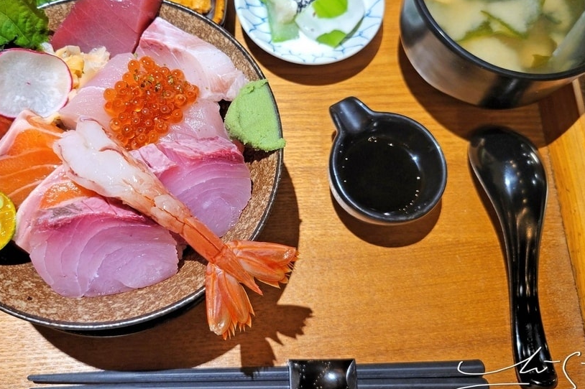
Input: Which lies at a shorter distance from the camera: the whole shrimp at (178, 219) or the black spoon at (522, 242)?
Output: The whole shrimp
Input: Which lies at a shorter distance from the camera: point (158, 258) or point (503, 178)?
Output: Point (158, 258)
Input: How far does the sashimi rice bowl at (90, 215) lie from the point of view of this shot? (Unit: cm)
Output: Roughly 30.5 cm
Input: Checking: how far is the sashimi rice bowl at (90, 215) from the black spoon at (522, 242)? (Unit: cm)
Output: Roughly 22.6 cm
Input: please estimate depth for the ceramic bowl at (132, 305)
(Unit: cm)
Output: Roughly 29.5 cm
